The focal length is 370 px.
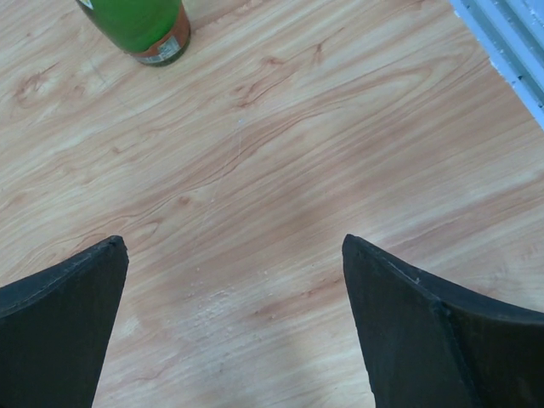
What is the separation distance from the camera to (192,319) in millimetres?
295

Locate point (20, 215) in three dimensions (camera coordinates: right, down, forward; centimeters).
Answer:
(-24.3, 1.1, 32.8)

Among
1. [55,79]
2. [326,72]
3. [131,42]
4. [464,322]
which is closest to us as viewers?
[464,322]

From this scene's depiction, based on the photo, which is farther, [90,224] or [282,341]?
[90,224]

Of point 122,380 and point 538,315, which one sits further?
point 122,380

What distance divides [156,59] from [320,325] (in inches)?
10.16

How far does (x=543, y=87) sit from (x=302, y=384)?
11.09 inches

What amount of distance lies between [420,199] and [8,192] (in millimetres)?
372

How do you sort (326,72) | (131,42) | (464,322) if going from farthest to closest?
(326,72), (131,42), (464,322)

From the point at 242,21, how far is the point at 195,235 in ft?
0.632

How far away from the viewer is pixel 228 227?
0.985ft

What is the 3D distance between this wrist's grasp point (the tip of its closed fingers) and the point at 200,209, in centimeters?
16.3

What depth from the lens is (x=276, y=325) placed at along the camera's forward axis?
0.939ft

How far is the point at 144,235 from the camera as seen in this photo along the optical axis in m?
0.309

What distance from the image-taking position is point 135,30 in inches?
10.38

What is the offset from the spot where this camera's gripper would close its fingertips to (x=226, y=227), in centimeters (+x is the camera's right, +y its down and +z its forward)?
(-1.7, 0.2, 15.2)

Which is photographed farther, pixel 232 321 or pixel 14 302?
pixel 232 321

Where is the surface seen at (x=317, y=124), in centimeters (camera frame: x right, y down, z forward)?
(3.6, -6.5, 30.1)

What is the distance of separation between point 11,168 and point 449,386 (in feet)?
1.303

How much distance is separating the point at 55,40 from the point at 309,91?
263 mm

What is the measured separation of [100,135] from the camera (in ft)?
1.070

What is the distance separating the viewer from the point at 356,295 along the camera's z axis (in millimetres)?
137

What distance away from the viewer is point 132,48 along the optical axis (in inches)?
11.22

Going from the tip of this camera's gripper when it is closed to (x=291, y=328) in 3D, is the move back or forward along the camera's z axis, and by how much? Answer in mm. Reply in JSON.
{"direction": "forward", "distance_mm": 137}

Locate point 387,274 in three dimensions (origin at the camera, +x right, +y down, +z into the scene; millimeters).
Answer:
(33, 20, 109)

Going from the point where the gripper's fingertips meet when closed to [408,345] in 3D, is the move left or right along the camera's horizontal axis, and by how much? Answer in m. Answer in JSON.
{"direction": "right", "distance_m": 0.056}

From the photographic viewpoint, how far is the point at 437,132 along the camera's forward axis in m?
0.288
